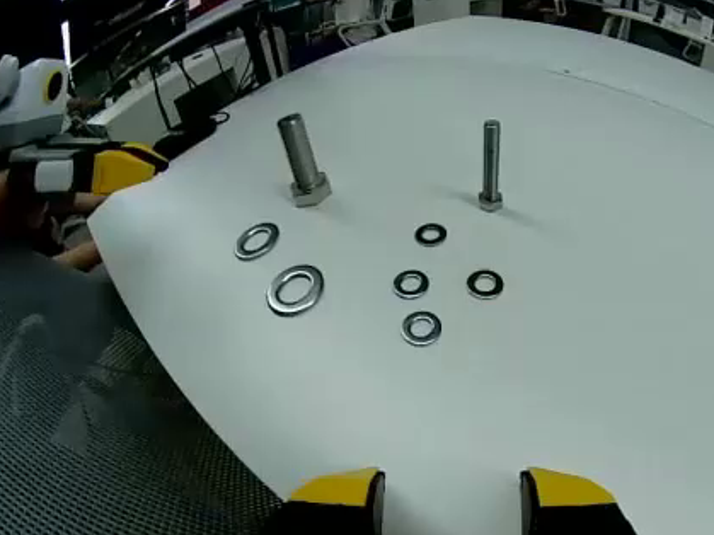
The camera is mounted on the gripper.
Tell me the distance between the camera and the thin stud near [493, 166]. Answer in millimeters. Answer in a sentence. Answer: The camera sees the thin stud near [493, 166] at a depth of 203 millimetres.
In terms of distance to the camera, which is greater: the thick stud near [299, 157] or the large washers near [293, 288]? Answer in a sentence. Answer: When the thick stud near [299, 157] and the large washers near [293, 288] are compared by camera distance, the farther is the thick stud.
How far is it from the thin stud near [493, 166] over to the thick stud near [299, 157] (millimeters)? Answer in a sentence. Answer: The Euclidean distance from the thin stud near [493, 166] to the thick stud near [299, 157] measures 135 millimetres.
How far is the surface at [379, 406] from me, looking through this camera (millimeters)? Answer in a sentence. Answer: From where the picture was taken, the surface at [379, 406] is about 150 millimetres away.
